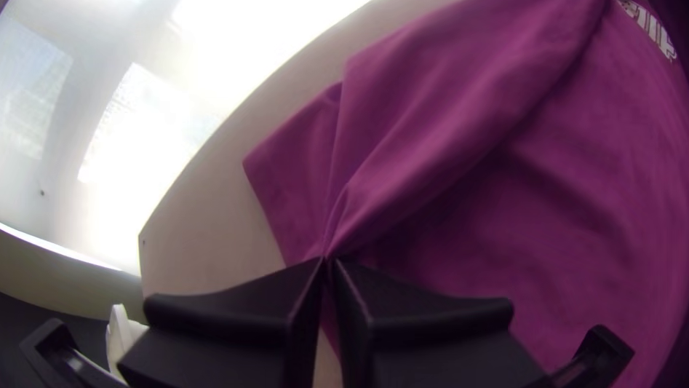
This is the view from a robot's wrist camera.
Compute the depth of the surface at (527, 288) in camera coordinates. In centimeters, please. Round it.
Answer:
roughly 9cm
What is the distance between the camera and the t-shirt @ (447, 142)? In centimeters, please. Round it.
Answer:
roughly 11cm
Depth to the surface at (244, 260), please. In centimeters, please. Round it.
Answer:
roughly 17cm
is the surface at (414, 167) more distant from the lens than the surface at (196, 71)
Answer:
no
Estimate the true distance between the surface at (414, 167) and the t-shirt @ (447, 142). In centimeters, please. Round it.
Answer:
roughly 2cm
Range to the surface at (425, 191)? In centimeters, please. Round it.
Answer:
roughly 11cm
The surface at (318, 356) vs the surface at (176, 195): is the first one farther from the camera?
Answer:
no
